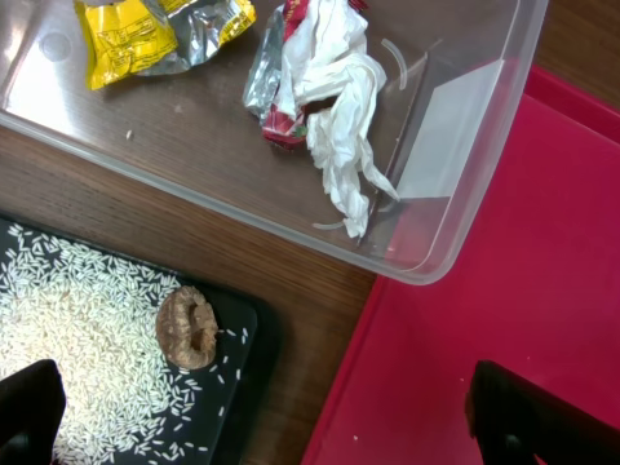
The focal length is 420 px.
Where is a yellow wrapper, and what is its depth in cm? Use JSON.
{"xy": [129, 39], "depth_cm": 25.1}
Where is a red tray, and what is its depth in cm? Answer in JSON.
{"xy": [554, 302], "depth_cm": 32.2}
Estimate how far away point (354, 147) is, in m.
0.237
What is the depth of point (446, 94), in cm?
26.5
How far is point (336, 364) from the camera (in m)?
0.298
